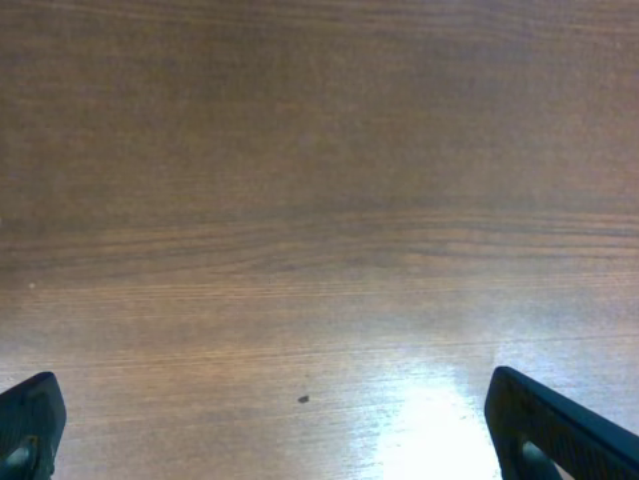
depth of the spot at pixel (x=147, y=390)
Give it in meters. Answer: It's about 0.292 m away.
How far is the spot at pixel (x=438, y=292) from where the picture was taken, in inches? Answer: Roughly 13.6 in from the viewpoint.
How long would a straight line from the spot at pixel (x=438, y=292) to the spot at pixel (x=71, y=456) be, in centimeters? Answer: About 29.1 cm, straight-line.
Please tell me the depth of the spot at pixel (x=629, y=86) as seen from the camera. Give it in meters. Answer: Around 0.376 m.
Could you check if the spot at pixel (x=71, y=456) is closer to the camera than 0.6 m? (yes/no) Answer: Yes
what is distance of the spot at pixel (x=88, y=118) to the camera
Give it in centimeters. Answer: It's roughly 27.0 cm from the lens.
